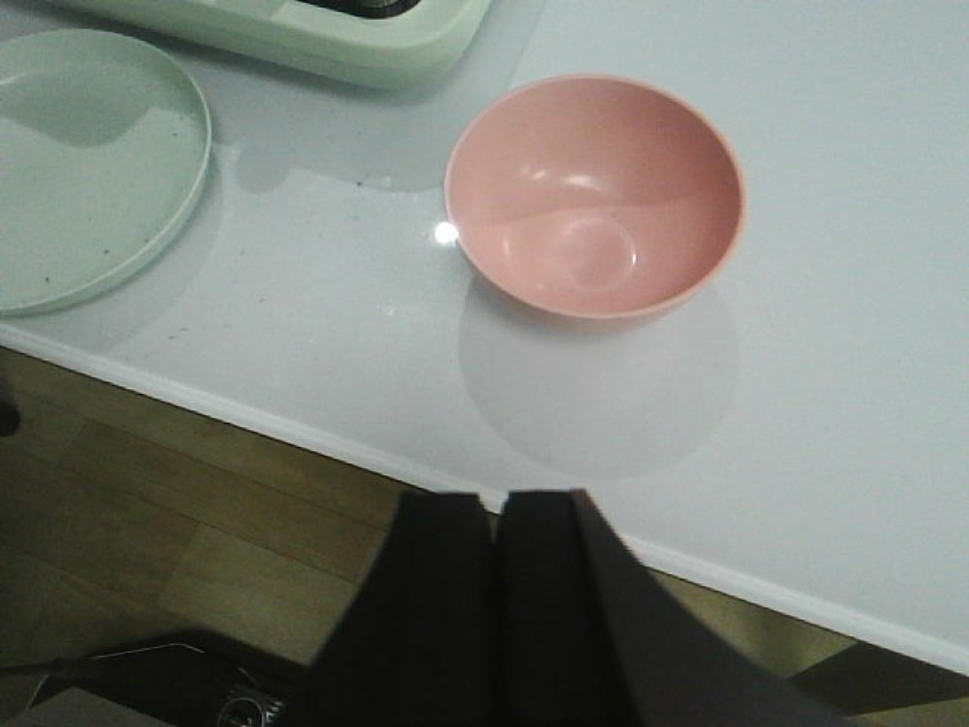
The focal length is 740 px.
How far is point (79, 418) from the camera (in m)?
1.184
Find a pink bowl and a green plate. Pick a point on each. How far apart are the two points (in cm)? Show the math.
Pink bowl: pixel (594, 196), depth ≈ 39.5 cm
Green plate: pixel (106, 127), depth ≈ 42.1 cm
Offset across the image ≈ 27.3 cm
Depth offset = 42.1 - 39.5 = 2.6 cm
Total distance = √(offset across the image² + depth offset²) = √(27.3² + 2.6²) = 27.4 cm
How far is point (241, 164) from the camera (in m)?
0.415
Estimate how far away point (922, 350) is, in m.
0.364
